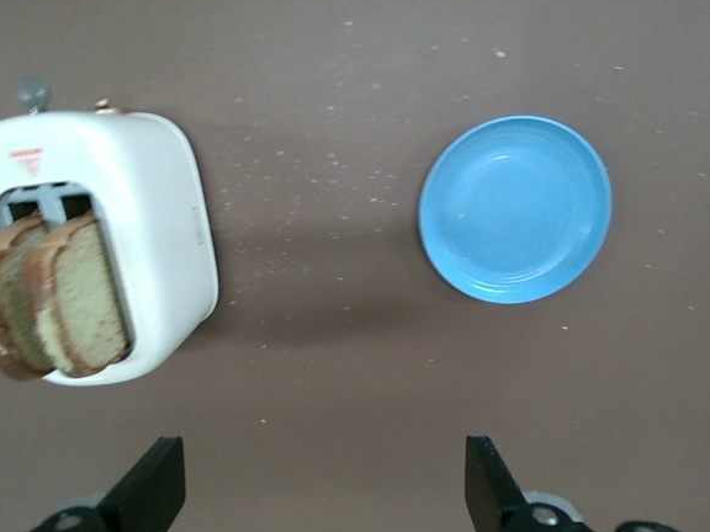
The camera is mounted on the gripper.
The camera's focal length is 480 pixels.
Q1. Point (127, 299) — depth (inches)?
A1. 14.8 in

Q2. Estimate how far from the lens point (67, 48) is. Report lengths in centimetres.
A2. 47.7 cm

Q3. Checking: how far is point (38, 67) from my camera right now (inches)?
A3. 19.0 in

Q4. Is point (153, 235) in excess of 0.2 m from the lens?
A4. yes

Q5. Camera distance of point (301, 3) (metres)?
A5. 0.465 m

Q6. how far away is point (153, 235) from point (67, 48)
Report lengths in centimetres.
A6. 25.1 cm

